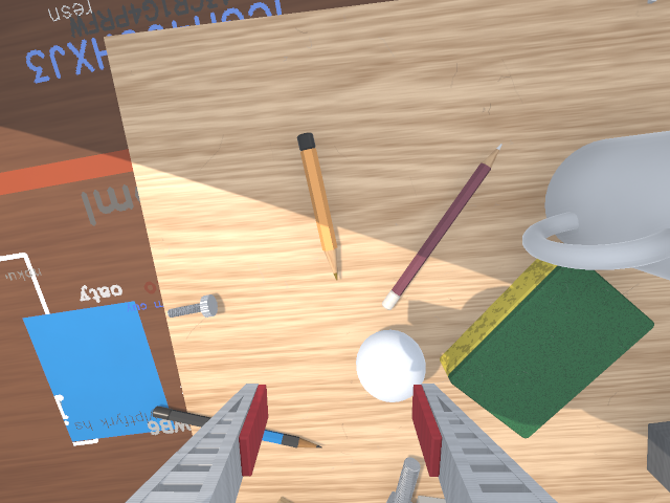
(1) How far does the ball at (391,366) lie from the point of view of this shot? Tell me briefly.
Solution: About 189 mm.
(2) Could you check which is nearer to the camera, the pencil at (318,198) or the mug at (608,208)? Tell me briefly.
Solution: The mug, it seems.
(3) I want to know how far the bolt at (204,307) is from the camera. Tell me briefly.
Solution: That's 213 mm.
